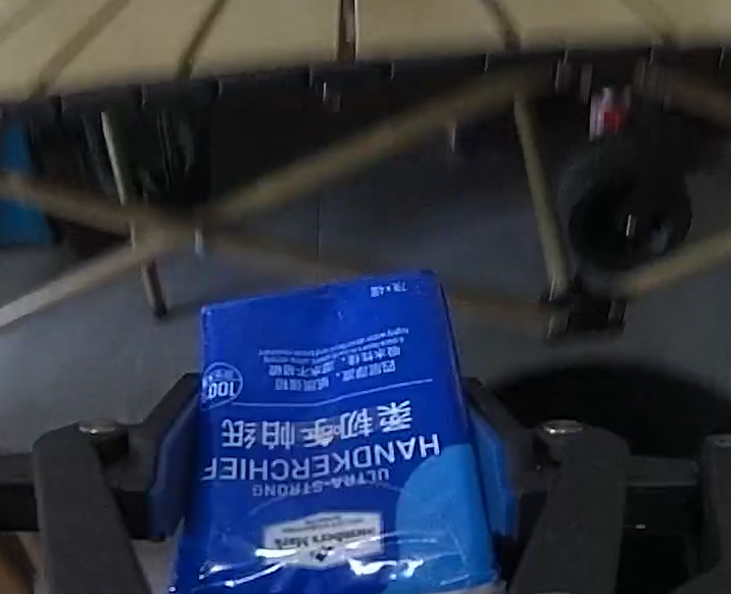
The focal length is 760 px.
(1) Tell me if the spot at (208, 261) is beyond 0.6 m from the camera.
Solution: Yes
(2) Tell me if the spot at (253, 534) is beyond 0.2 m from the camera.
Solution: No
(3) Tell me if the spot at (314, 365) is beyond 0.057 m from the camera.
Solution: Yes
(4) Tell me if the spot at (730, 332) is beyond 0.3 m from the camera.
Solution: Yes
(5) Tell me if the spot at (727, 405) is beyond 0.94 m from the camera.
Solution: No
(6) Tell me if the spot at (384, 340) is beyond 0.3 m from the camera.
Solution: No
